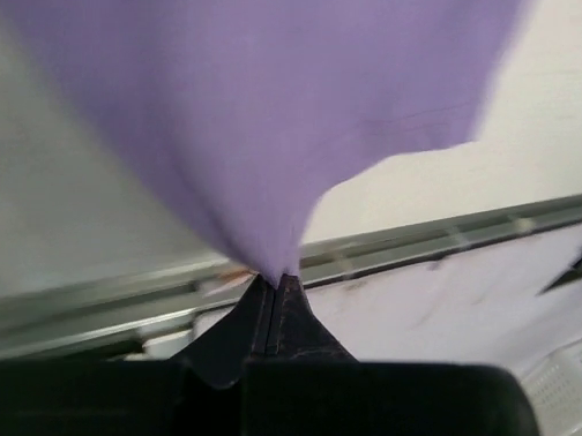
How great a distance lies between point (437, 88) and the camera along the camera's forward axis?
0.194 m

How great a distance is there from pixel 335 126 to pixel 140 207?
8.1cm

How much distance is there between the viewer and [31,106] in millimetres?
125

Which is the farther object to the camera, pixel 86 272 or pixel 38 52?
pixel 86 272

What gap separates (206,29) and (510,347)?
23.60 inches

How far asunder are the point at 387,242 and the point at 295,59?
0.452 feet

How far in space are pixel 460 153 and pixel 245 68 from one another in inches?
5.37

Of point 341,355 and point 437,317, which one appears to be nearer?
point 341,355

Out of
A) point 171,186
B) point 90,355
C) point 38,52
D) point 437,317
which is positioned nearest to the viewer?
point 38,52

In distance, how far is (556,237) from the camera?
36.8 cm

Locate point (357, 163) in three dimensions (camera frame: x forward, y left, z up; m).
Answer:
(0.204, -0.030, 0.024)

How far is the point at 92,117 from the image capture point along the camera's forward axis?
134 mm

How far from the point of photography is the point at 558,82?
232mm

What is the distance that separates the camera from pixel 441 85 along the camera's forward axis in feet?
0.637

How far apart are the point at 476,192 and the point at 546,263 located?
0.630ft

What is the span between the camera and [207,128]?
0.154 m

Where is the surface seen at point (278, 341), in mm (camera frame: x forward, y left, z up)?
(88, 2, -24)

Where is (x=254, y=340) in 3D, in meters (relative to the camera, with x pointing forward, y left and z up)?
(0.089, 0.007, -0.024)

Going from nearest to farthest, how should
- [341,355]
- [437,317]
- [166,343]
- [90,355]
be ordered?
[341,355]
[90,355]
[166,343]
[437,317]

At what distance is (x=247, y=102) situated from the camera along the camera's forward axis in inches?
6.11

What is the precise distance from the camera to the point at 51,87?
0.406 feet

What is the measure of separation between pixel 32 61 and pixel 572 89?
0.252m
